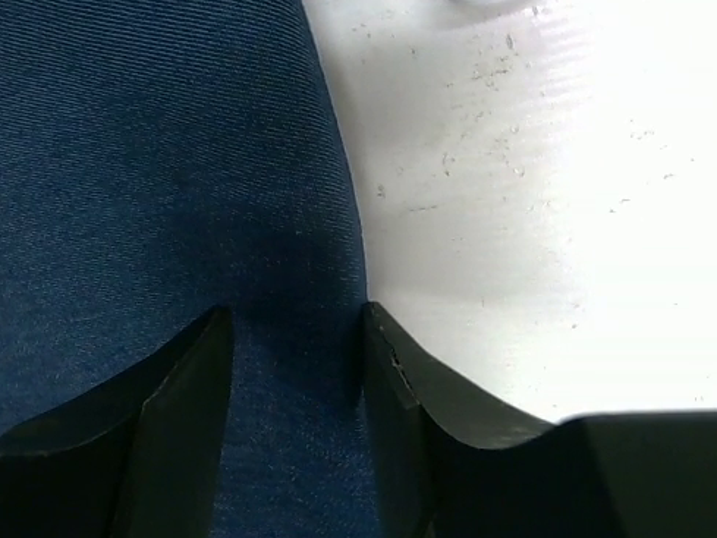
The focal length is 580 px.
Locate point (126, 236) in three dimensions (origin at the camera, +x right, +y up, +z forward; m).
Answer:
(-0.066, 0.009, 0.161)

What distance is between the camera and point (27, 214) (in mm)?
165

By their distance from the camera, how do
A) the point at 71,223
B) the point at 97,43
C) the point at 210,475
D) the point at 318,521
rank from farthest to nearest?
the point at 318,521 > the point at 71,223 > the point at 97,43 > the point at 210,475

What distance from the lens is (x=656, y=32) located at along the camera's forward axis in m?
0.129

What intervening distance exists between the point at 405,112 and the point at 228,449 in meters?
0.119

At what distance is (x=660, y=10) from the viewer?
127mm

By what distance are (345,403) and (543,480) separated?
0.445 ft

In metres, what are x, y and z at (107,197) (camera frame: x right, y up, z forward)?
(-0.071, 0.020, 0.158)

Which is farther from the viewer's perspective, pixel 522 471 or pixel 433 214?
pixel 433 214

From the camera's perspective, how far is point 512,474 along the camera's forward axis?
1.73 inches

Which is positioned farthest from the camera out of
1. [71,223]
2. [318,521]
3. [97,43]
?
[318,521]

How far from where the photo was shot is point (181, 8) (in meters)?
0.133

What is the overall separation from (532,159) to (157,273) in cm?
10.7

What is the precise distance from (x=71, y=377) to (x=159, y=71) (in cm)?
10.8

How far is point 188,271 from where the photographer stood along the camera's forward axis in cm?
16.1

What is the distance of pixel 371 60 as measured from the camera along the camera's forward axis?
0.466 feet

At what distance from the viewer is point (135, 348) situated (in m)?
0.177

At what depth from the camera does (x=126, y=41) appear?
139 millimetres

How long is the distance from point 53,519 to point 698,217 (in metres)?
0.149

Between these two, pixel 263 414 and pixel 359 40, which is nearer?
pixel 359 40

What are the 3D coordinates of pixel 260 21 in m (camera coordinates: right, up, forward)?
(-0.023, 0.058, 0.132)

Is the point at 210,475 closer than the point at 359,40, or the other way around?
the point at 210,475

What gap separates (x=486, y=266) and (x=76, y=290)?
122 millimetres
